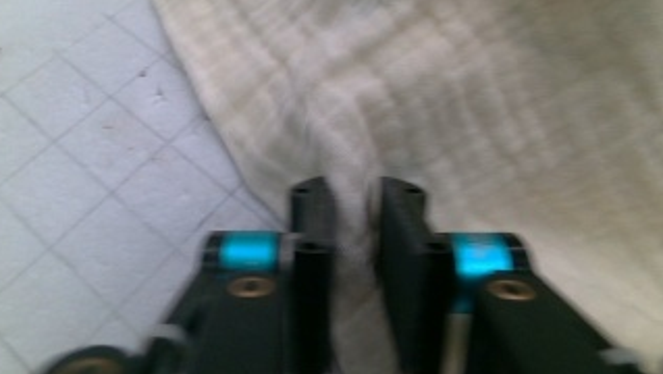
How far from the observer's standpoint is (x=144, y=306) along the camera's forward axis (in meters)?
0.104

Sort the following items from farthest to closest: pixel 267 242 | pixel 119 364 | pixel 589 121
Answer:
pixel 589 121
pixel 267 242
pixel 119 364

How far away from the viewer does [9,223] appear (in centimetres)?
11.0

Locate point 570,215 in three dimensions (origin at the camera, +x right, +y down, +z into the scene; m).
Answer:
(0.055, 0.006, 0.106)

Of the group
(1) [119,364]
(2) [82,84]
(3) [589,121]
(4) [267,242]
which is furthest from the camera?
(2) [82,84]

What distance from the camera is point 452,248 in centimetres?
7.6

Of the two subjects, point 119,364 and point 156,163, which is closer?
point 119,364

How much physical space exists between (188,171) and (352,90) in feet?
0.161

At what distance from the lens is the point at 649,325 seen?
0.315ft

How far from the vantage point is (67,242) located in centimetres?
10.9

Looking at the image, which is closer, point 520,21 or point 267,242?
point 267,242

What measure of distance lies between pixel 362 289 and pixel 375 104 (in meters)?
0.044

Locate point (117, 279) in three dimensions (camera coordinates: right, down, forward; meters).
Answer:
(-0.052, 0.022, 0.106)

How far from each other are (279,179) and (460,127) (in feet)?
0.149

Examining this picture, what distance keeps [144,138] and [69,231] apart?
0.032m

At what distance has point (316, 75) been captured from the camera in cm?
11.6

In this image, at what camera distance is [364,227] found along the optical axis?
0.314 feet

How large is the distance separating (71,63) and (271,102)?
0.068m

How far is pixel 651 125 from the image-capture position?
10.5cm

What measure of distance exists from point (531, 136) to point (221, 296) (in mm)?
82

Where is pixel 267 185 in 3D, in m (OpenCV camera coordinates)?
(-0.015, 0.000, 0.104)

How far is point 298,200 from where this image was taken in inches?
3.50
